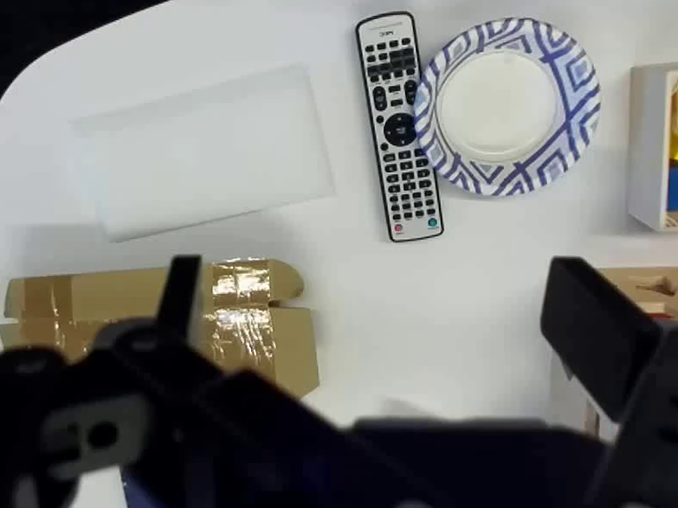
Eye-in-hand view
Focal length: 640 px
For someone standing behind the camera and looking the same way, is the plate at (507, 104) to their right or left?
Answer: right
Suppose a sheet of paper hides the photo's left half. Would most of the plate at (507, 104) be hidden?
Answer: no
